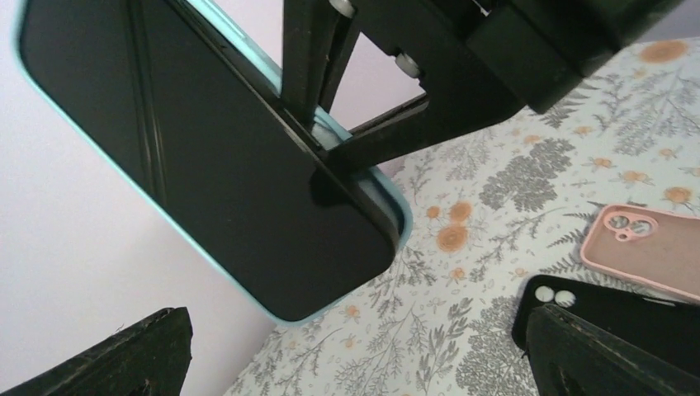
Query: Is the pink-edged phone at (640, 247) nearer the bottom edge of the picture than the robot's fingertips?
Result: No.
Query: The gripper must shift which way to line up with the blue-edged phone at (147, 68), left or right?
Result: Left, as far as I can tell.
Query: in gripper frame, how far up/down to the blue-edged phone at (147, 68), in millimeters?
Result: The up/down offset of the blue-edged phone at (147, 68) from the tool axis, in the gripper's frame, is 61 millimeters up.
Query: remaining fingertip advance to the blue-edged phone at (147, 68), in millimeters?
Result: Approximately 48 millimeters.
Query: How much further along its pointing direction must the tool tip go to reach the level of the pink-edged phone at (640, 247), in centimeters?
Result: It's 20.7 centimeters.
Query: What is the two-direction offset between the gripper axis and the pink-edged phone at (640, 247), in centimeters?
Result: The gripper should go 26.0 centimeters right and 10.7 centimeters down.
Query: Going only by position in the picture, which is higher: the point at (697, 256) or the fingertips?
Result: In the picture, the point at (697, 256) appears higher than the fingertips.
